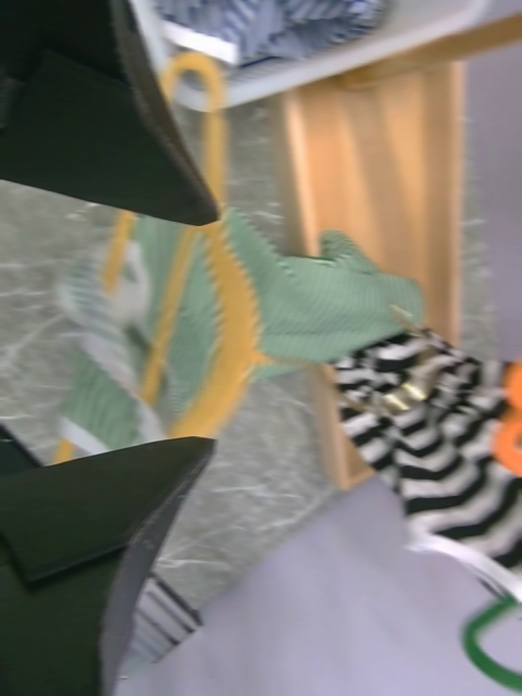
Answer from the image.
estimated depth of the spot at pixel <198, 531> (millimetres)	632
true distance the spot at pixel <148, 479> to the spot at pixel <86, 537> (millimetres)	31
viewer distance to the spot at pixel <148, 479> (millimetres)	102
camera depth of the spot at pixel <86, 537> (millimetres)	71
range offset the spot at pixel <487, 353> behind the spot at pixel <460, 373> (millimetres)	249
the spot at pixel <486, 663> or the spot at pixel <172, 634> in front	spot at pixel <486, 663>
